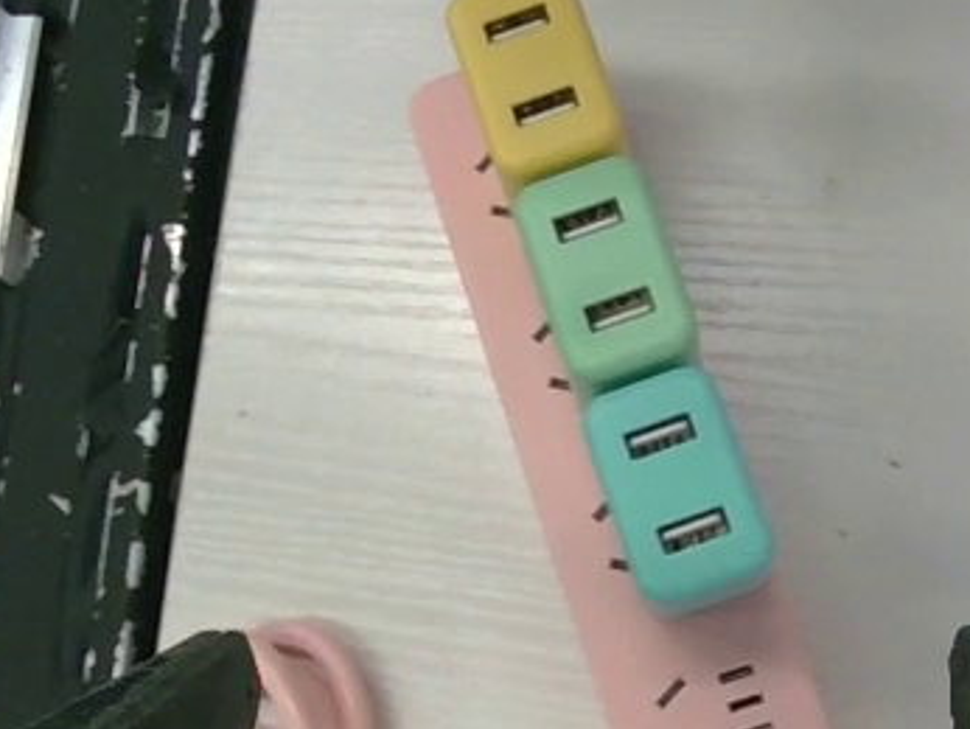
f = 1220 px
Does dragging the teal plug @ (685,503) leftward take it away from the middle of the image?
No.
Were the teal plug @ (685,503) swapped with the yellow plug @ (520,26), would the teal plug @ (685,503) move toward the left side of the frame?
Yes.
Viewed upside down, would the yellow plug @ (520,26) look lower in the photo than the teal plug @ (685,503)?
Yes.
